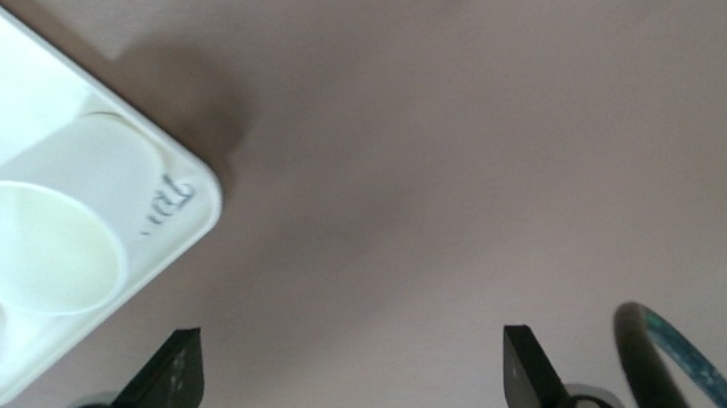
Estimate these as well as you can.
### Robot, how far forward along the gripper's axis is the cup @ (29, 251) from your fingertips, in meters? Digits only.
0.079

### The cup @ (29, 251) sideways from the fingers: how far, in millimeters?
158 to the left

